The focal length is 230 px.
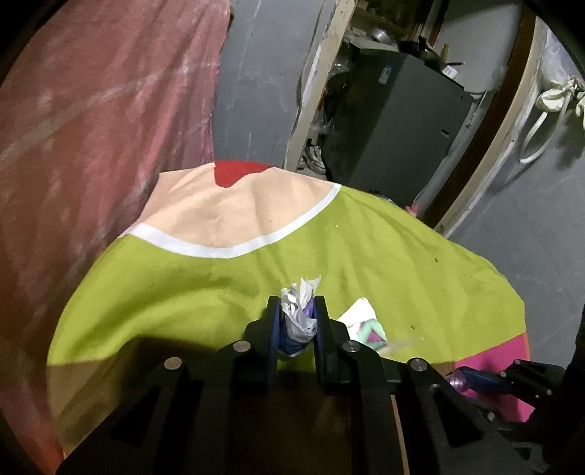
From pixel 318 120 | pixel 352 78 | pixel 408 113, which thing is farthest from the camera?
pixel 318 120

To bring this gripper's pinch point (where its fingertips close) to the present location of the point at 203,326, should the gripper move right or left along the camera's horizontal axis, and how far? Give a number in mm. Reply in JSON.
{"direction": "left", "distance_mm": 46}

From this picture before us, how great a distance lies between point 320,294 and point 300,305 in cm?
4.7

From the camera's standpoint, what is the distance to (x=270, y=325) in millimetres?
95

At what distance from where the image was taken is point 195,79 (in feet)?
0.737

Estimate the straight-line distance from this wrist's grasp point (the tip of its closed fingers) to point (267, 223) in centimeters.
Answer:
5.8

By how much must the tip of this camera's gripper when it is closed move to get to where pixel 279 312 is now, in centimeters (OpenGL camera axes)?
(-0.7, 0.2, 2.3)

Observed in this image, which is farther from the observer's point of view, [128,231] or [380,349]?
[380,349]

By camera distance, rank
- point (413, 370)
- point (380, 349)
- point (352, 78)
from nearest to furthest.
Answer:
point (413, 370), point (380, 349), point (352, 78)

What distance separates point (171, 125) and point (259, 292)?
0.224 metres

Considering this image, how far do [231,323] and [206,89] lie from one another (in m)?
0.368

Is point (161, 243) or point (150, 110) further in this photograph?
point (150, 110)

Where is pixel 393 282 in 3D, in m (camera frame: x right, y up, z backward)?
(0.083, -0.030, -0.172)

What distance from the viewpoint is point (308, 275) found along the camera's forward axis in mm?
152

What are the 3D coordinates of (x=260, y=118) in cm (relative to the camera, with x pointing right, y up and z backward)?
(-8.0, 30.8, -47.2)

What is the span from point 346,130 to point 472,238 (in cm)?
84.8

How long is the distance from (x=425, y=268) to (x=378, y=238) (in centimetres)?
5.9

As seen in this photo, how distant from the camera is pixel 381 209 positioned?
0.246 metres

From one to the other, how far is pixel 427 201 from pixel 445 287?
103.7 centimetres

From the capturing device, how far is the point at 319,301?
110 mm

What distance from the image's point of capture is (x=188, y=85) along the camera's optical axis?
0.213 metres

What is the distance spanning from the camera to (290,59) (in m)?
0.367

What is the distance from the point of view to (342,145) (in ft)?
3.656

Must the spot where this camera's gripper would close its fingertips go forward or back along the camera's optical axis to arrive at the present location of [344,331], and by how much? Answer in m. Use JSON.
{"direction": "back", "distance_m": 0.037}

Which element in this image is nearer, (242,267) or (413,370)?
(413,370)

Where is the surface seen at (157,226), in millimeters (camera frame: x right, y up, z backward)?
(-75, 11, -107)

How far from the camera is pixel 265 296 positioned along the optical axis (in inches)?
5.13
